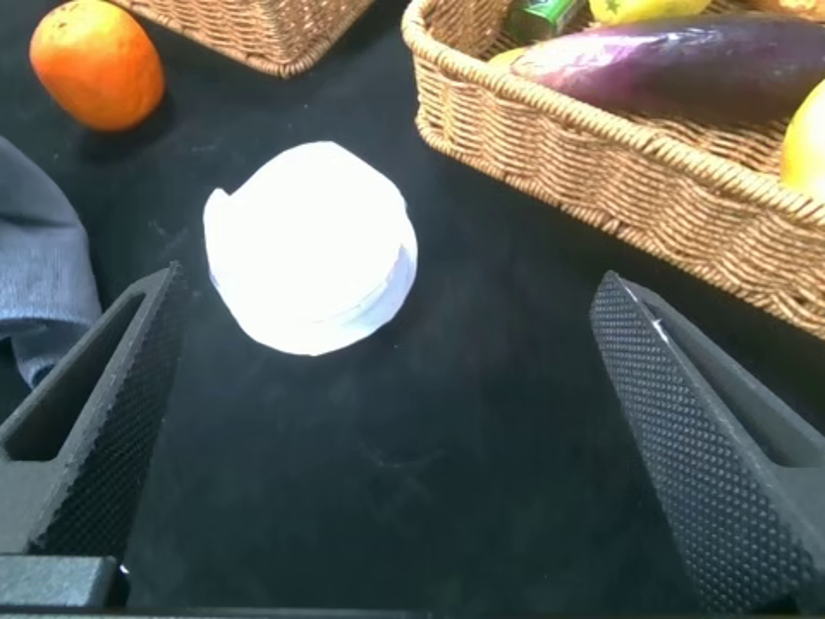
**I want to know how far the roll near (311, 246) is from the camera. Answer in centimeters. Format: JSON**
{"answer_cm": 26.6}

**How wide is the roll near (311, 246) where the fingers would close on it? Answer in centimeters. Format: JSON**
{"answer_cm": 9.9}

